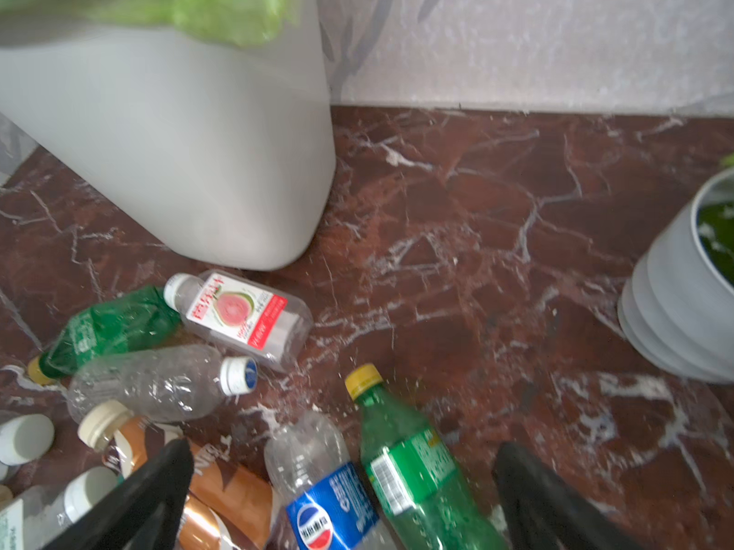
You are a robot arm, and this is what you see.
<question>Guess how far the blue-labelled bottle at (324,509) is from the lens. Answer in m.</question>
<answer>0.206 m from the camera.</answer>
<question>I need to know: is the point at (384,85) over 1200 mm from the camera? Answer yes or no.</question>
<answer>No</answer>
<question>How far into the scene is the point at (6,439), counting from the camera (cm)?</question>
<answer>25.2 cm, roughly.</answer>
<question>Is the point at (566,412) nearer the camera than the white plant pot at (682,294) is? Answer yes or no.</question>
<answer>No</answer>
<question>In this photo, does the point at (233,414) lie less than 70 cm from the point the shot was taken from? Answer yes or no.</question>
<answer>Yes</answer>
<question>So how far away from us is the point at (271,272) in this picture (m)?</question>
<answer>Its depth is about 0.362 m.</answer>
